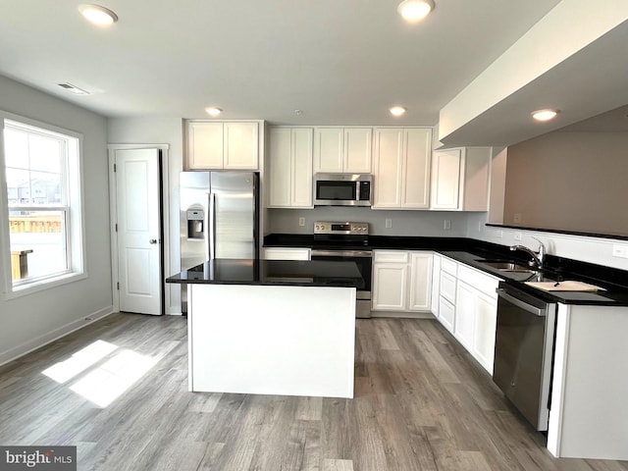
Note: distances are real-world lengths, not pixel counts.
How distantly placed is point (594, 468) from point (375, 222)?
3281 mm

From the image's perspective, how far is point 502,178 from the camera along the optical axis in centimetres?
385

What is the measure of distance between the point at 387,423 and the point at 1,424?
7.83ft

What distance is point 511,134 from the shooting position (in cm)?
318

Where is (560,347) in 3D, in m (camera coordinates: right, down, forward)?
(1.35, 0.61, 1.75)

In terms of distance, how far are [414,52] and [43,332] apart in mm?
4089

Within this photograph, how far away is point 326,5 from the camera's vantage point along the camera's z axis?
169cm

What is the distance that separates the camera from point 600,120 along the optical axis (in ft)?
12.1

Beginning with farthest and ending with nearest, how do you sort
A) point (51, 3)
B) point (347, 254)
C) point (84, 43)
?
point (347, 254)
point (84, 43)
point (51, 3)

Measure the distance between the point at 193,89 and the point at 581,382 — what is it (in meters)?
3.57

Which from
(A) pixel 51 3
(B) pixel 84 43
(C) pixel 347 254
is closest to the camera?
(A) pixel 51 3

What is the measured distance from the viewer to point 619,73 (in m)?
1.73

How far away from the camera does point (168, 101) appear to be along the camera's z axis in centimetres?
331

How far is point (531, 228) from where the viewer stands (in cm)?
309

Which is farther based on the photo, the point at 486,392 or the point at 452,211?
the point at 452,211

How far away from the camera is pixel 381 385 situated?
8.17ft

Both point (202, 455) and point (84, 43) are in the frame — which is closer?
point (202, 455)

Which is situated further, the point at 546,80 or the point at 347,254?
the point at 347,254

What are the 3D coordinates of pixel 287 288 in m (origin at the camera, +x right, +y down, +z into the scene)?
(-0.19, 0.37, 2.23)

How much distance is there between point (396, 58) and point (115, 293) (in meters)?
4.13

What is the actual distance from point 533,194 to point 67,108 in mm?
5717

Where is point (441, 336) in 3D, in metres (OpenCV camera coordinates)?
(1.40, 1.11, 3.54)

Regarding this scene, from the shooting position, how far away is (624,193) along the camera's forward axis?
4344 mm
